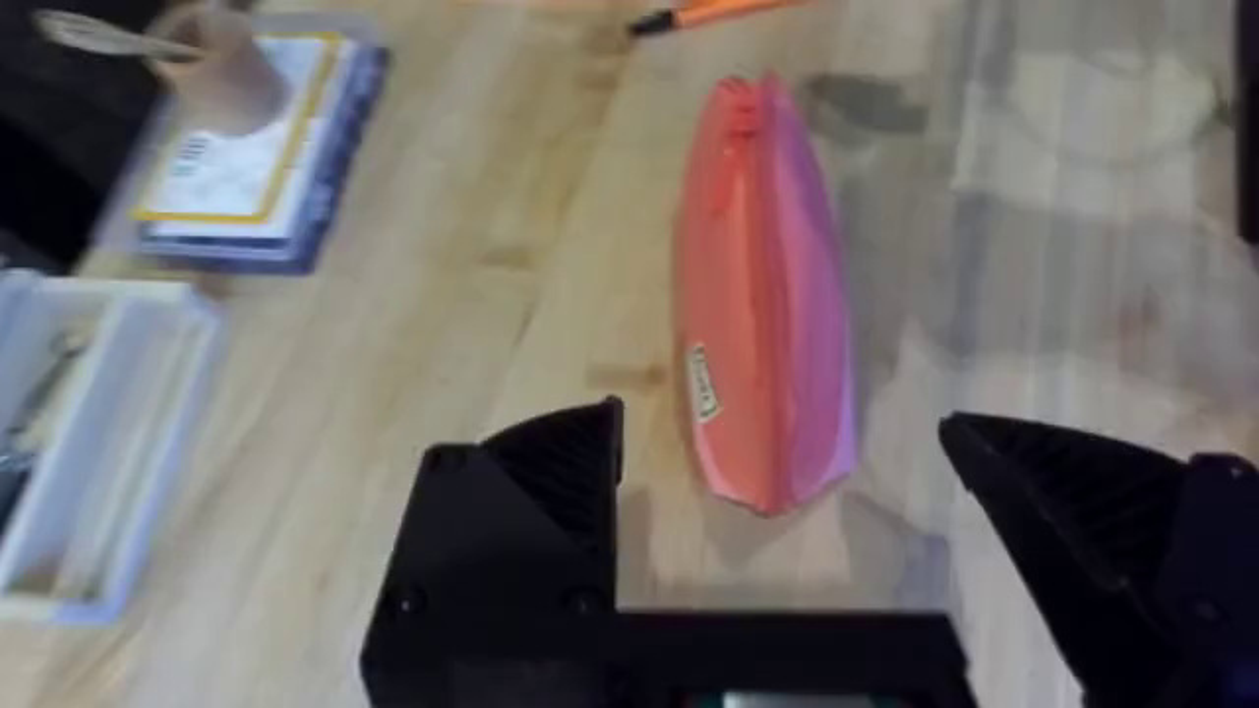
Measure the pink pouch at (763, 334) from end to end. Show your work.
Real size: about 21.8 cm
Opposite edges: (740, 80), (780, 513)
Size in pixels = sqrt((780 - 740)^2 + (513 - 80)^2) = 435 px
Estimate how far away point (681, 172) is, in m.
0.460
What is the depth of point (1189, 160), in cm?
42.7
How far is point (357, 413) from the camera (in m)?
0.418
